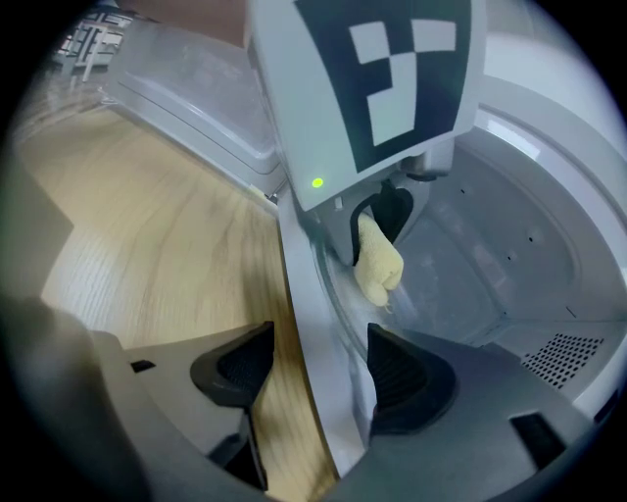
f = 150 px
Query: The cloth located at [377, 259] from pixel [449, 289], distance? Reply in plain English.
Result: The cloth located at [377, 259] and pixel [449, 289] are 23.4cm apart.
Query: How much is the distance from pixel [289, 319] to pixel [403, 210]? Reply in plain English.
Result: The 3D distance between pixel [289, 319] and pixel [403, 210] comes to 15.1cm.
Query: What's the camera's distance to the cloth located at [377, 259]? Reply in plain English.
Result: The estimated depth of the cloth located at [377, 259] from the camera is 13.7cm.
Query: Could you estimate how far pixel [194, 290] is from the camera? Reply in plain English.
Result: The camera is separated from pixel [194, 290] by 8.2cm.
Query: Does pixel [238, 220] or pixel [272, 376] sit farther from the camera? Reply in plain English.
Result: Between pixel [238, 220] and pixel [272, 376], the object deeper in the scene is pixel [238, 220].
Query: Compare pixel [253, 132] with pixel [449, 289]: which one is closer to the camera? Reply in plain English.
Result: Between pixel [253, 132] and pixel [449, 289], the one that comes first in depth is pixel [253, 132].
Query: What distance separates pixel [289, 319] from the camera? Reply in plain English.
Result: The photo places pixel [289, 319] at a depth of 13.0cm.
